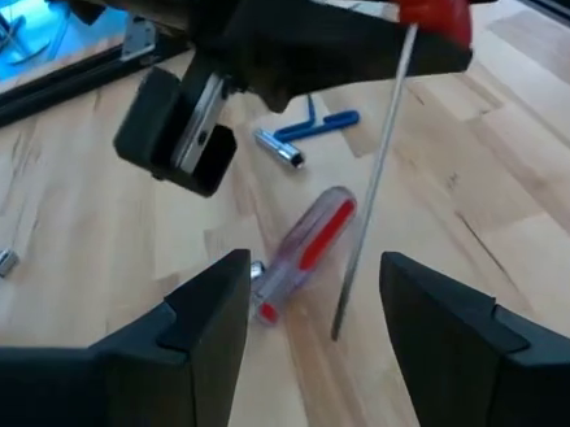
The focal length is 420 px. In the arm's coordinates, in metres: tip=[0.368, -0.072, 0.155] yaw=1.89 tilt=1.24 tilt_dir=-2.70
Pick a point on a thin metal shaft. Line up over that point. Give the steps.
Thin metal shaft: at (412, 29)
Where the gripper would land: below the picture
Gap right in the picture ≈ 0.043 m
Gap up in the picture ≈ 0.066 m
Picture right, in the arm's axes = (cos(yaw), sin(yaw)) = (cos(1.89), sin(1.89)) = (-0.314, 0.949)
Picture up, in the arm's axes = (-sin(yaw), cos(yaw)) = (-0.949, -0.314)
Move = gap right * picture right + gap up * picture up = 0.043 * (-0.314, 0.949) + 0.066 * (-0.949, -0.314) = (-0.076, 0.020) m
Target = tip + move = (0.368, -0.072) + (-0.076, 0.020) = (0.292, -0.052) m
Length of the move = sqrt((-0.076)^2 + 0.020^2) = 0.079 m
Lined up already (within 0.02 m)? 0.079 >= 0.02, so no
